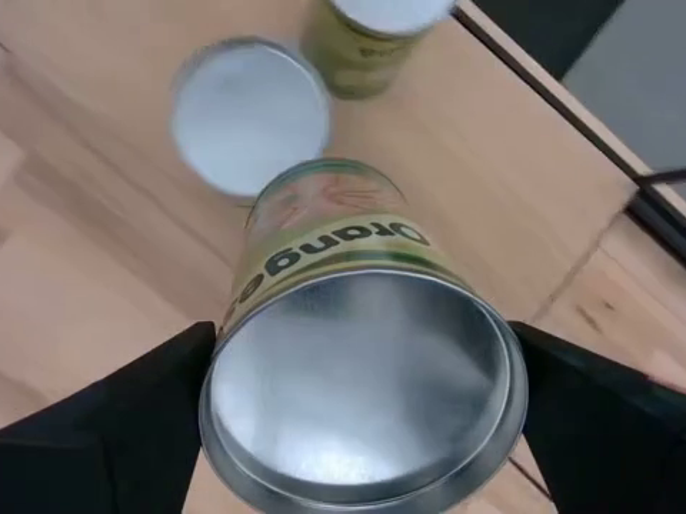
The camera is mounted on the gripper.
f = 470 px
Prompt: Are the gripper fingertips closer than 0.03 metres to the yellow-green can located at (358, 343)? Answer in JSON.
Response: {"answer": true}

